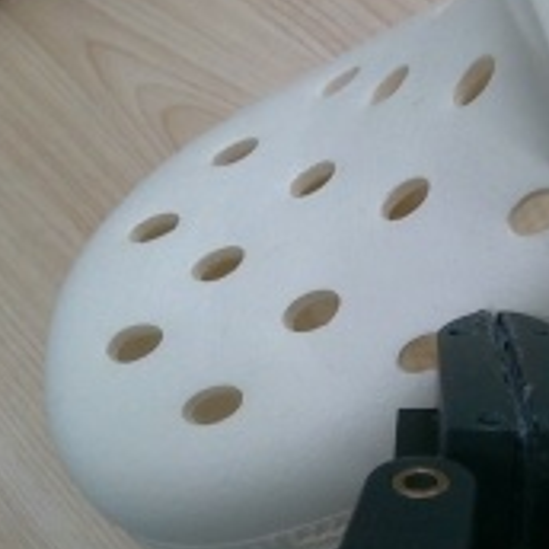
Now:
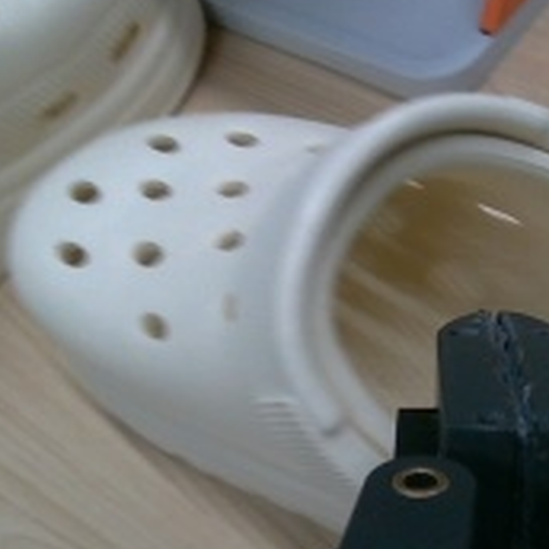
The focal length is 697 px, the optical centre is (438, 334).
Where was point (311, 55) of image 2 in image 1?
out of view
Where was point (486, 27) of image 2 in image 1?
out of view
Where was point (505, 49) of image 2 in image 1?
out of view
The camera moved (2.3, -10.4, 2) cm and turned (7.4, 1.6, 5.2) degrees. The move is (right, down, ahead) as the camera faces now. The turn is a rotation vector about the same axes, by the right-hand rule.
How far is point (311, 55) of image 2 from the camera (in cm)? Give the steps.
Same point in image 1: out of view, so can't triangulate
Estimated depth ≈ 27.9 cm
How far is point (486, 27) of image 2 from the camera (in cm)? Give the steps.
Same point in image 1: out of view, so can't triangulate
Estimated depth ≈ 25.5 cm
